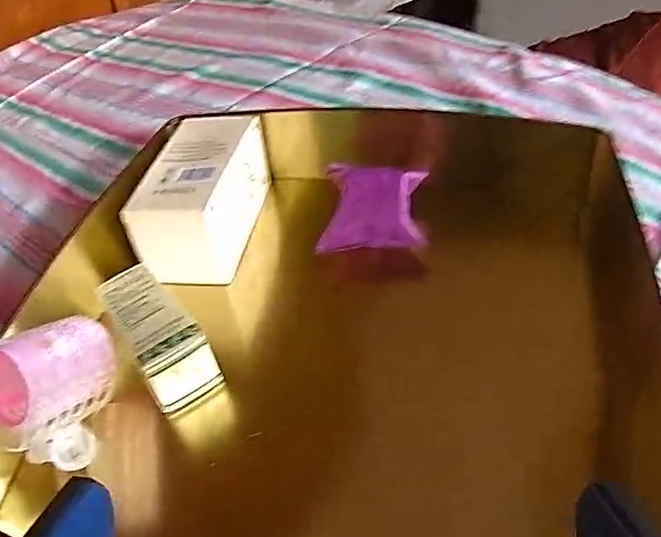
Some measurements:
the small green-and-white carton at (161, 340) depth value ... 235 millimetres
foreground pick, the spot at (21, 445) vs the spot at (563, 337) ... the spot at (21, 445)
depth at the spot at (111, 304) ... 259 millimetres
depth at the spot at (82, 430) ... 229 millimetres
distance from camera to the spot at (287, 265) ... 313 millimetres
closer to viewer the spot at (217, 199) vs the spot at (499, 511) ... the spot at (499, 511)
